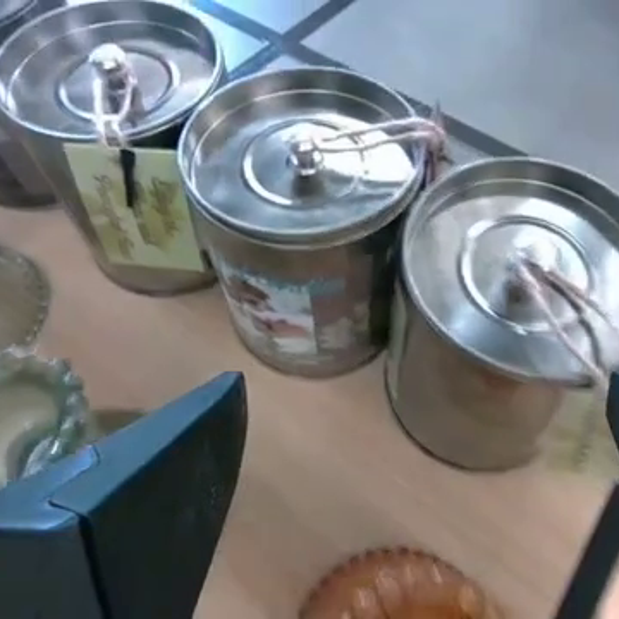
**Name the object, the paper tag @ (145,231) or the amber holder @ (394,583), that is closer to the gripper's fingertips.**
The amber holder.

**Compared with the amber holder @ (394,583), is the silvery holder @ (0,418) on the right or the left in the picture?**
Left.

**To head to the silvery holder @ (0,418), should the paper tag move down or up in the image?**
Down.

